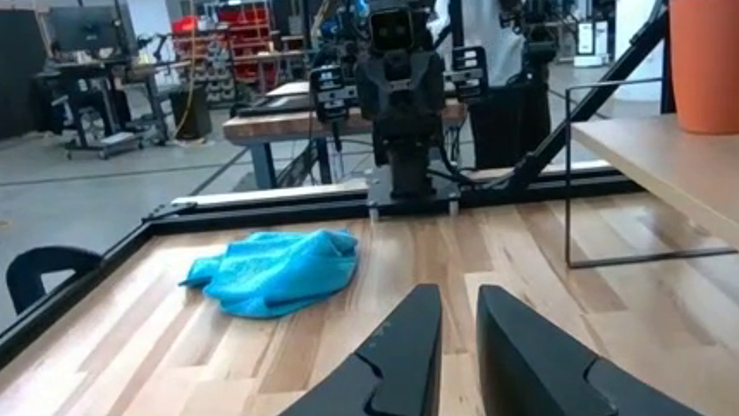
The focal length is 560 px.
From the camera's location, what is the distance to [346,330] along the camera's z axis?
0.490 metres

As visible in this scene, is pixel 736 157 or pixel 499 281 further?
pixel 499 281

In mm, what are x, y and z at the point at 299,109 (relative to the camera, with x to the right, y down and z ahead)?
(-221, -320, 1840)

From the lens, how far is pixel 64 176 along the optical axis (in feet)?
15.896

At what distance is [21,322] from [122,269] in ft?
0.476

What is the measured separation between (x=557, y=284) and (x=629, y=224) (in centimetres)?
18.0

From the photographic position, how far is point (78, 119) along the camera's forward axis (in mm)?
5282

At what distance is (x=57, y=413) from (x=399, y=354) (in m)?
0.445

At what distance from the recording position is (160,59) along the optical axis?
5114 mm

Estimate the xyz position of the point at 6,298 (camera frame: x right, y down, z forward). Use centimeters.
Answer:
(-173.7, 43.5, 279.9)

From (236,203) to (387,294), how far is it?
380mm

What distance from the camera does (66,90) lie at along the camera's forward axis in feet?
17.155

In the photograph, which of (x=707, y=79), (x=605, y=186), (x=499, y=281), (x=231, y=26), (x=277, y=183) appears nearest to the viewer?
(x=707, y=79)

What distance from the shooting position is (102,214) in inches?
147.35

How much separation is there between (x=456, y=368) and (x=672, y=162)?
0.700 feet

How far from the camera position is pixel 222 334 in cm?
50.9

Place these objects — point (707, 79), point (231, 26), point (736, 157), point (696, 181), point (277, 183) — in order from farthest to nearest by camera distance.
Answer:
point (231, 26)
point (277, 183)
point (707, 79)
point (736, 157)
point (696, 181)

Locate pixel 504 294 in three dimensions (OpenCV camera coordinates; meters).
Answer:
(0.024, 0.015, 0.098)

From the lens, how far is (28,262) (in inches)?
25.09

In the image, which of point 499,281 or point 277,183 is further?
point 277,183

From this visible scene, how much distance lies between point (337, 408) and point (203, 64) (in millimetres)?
5332

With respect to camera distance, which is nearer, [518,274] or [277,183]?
[518,274]

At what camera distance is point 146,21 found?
5.088 meters
